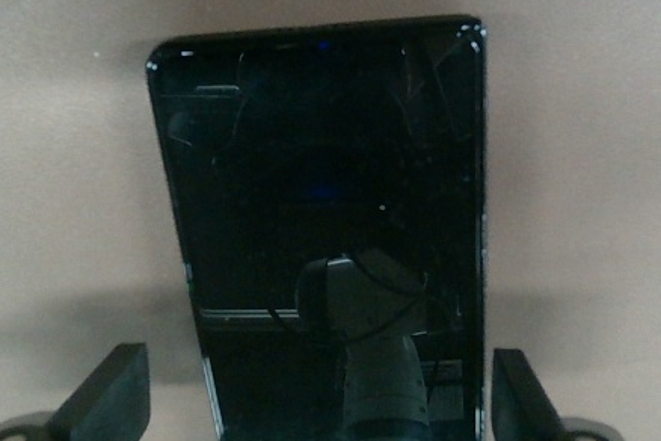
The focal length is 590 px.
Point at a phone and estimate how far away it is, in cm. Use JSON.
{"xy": [322, 147], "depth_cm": 12.7}
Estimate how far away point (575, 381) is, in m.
0.167
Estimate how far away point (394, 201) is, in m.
0.132
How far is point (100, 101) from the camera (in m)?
0.131
